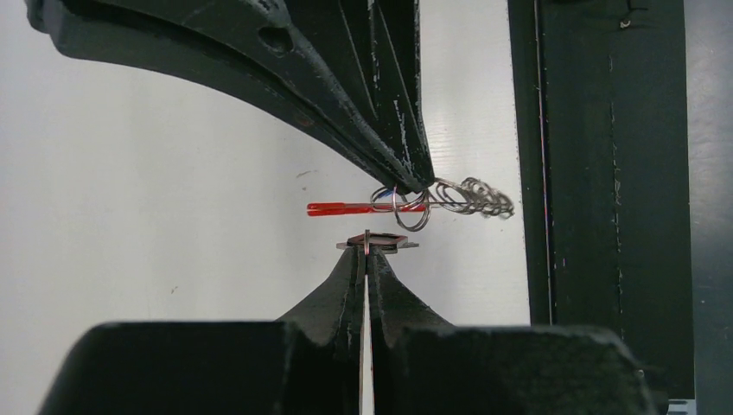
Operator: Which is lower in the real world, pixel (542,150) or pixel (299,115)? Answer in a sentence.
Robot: It's pixel (542,150).
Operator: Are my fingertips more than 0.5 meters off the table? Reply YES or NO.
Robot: NO
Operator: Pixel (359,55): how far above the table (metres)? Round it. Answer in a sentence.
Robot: Its height is 0.28 meters.
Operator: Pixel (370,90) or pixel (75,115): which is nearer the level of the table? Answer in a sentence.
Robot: It's pixel (75,115).
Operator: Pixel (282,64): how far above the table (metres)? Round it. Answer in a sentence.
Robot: Its height is 0.31 meters.
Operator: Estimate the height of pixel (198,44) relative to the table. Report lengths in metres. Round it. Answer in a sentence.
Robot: It's 0.32 meters up.
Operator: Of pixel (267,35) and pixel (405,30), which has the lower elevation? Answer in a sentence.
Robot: Pixel (405,30) is lower.
